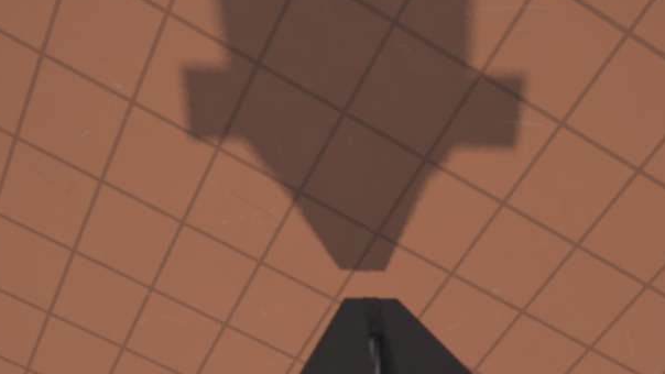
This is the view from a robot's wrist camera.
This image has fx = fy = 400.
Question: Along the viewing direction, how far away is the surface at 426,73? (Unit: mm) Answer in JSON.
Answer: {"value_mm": 127}

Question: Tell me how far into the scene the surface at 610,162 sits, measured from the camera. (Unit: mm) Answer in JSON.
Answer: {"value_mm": 133}

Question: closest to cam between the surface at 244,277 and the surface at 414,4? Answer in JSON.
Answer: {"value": "surface at 414,4"}

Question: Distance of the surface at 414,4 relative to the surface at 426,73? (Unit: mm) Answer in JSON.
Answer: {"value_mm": 21}

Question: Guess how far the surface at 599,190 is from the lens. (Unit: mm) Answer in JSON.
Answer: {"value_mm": 136}

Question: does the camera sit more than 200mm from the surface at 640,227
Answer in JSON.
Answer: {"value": false}

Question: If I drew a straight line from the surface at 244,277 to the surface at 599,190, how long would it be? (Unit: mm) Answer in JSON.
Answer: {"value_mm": 130}

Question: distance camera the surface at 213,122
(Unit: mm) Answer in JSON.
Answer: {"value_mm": 135}

